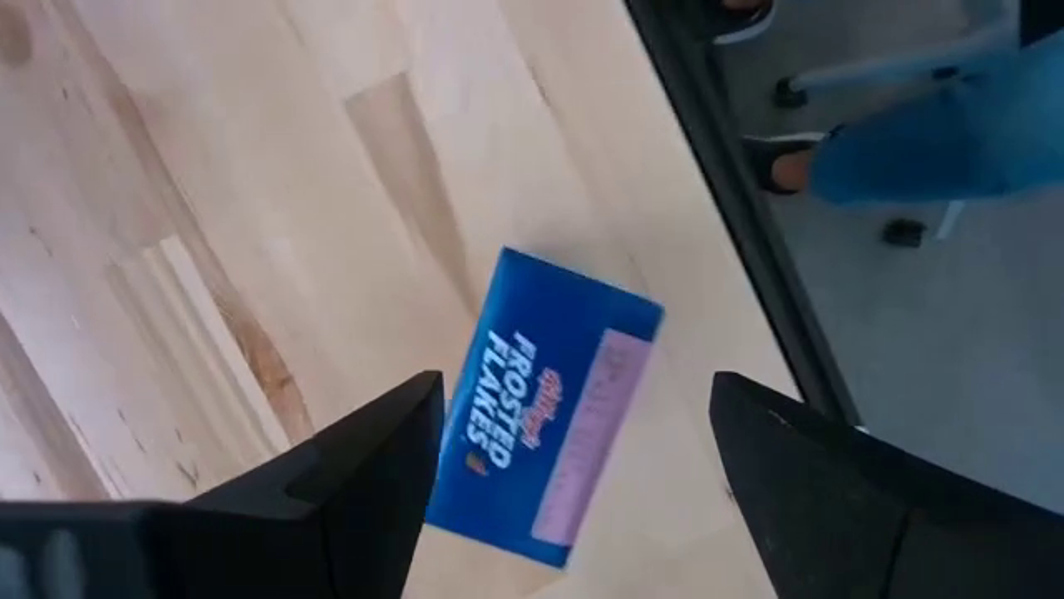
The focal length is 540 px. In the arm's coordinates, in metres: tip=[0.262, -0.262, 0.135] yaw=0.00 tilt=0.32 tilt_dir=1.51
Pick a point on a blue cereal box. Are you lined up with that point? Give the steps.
Blue cereal box: at (559, 350)
Going straight down, the gripper lands at: (576, 380)
Offset right in the picture: about -0.004 m
Offset up in the picture: about 0.007 m
Picture right, in the arm's axes = (cos(yaw), sin(yaw)) = (cos(0.00), sin(0.00)) = (1.000, 0.000)
Picture up, in the arm's axes = (-sin(yaw), cos(yaw)) = (0.000, 1.000)
Move = offset right * picture right + offset up * picture up = -0.004 * (1.000, 0.000) + 0.007 * (0.000, 1.000) = (-0.004, 0.007) m
New position = tip + move = (0.262, -0.262) + (-0.004, 0.007) = (0.258, -0.255) m
Length of the move = sqrt((-0.004)^2 + 0.007^2) = 0.008 m
Lined up (within 0.02 m)? 0.008 < 0.02, so yes
